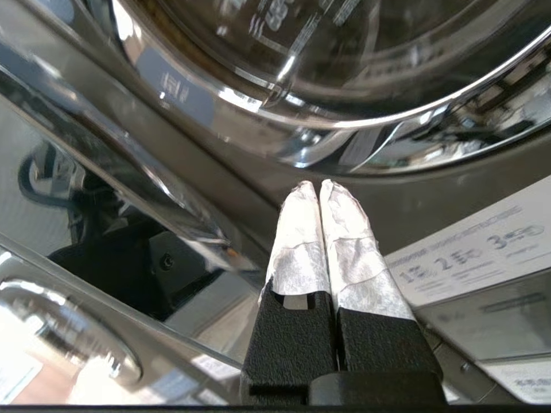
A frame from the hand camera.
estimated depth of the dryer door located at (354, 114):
362 millimetres.
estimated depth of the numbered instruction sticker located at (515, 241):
357 millimetres.
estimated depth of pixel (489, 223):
359 millimetres.
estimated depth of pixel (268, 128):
406 millimetres.
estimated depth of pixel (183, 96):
425 millimetres.
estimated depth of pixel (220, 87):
404 millimetres.
